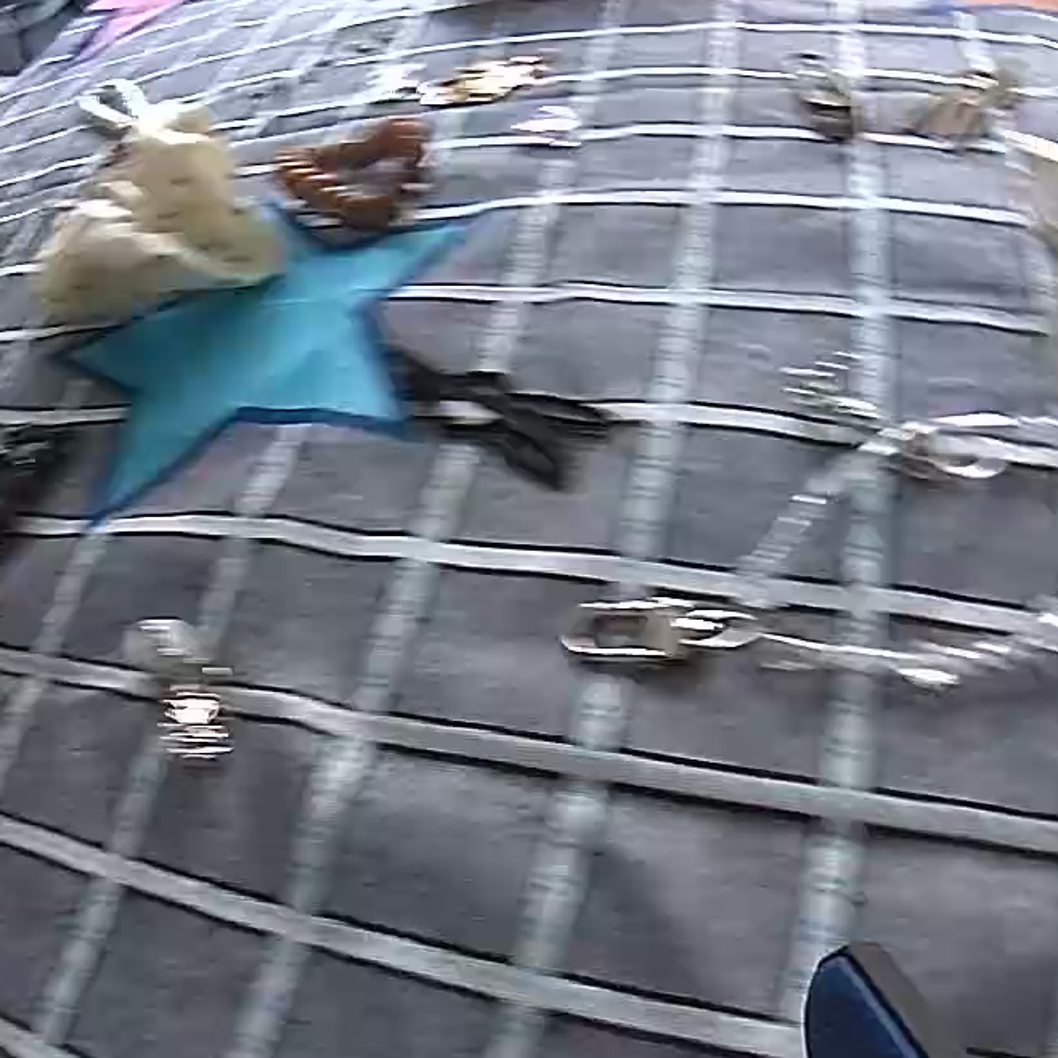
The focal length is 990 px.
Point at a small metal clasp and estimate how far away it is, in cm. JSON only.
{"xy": [633, 633], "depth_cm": 17.1}
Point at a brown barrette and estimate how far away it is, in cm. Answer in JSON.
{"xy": [355, 177], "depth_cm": 27.2}
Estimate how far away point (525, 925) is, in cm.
15.1
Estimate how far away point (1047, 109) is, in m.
0.20
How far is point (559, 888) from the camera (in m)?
0.15
